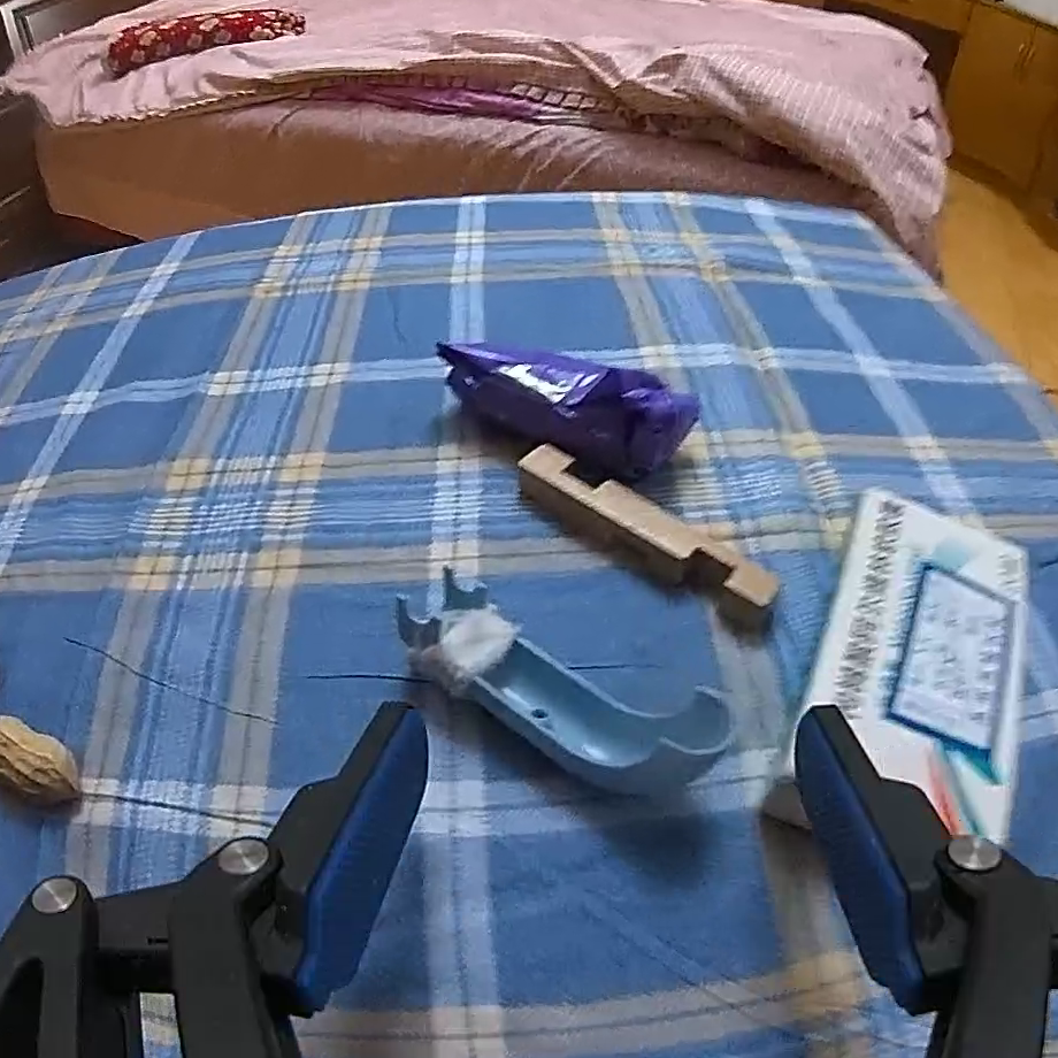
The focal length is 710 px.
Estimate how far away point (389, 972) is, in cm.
10.9
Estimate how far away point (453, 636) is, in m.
0.143
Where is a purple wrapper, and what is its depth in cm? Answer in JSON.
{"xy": [618, 418], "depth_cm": 18.5}
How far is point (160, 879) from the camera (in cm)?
11.1
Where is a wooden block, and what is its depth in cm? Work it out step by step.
Pixel: (605, 512)
Edge pixels: (521, 461), (770, 607)
Size in the image = √((770 − 521)² + (607 − 461)²) = 289 px
Actual size ≈ 7.5 cm
Depth = focal length × actual size ÷ size in the image = 710 × 7.5 ÷ 289 = 18.4 cm
